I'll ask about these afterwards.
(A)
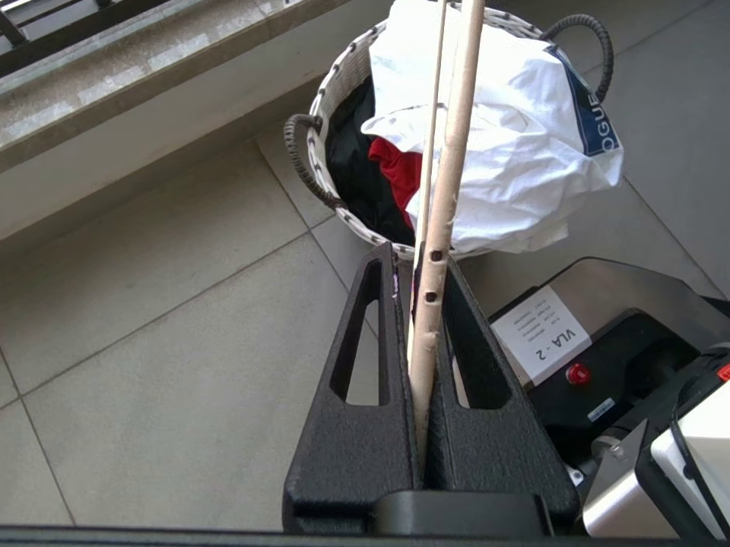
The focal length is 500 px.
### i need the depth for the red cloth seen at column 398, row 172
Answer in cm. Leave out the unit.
63.1

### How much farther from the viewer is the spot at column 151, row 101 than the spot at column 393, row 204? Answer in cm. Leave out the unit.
11.2

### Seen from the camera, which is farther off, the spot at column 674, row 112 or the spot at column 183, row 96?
spot at column 674, row 112

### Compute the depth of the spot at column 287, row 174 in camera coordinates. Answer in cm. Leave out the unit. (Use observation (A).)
98.7

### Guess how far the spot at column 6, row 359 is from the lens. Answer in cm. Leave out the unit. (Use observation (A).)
87.7

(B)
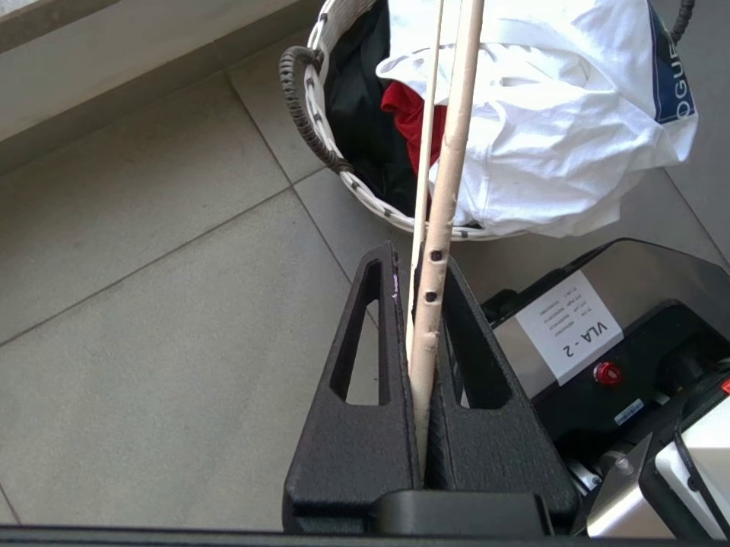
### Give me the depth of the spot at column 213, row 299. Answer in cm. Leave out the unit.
78.2

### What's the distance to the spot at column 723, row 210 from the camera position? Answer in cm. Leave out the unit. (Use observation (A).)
99.3

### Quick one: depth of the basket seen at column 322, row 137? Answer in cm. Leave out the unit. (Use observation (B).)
49.7

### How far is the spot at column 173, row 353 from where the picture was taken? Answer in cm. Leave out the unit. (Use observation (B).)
76.3

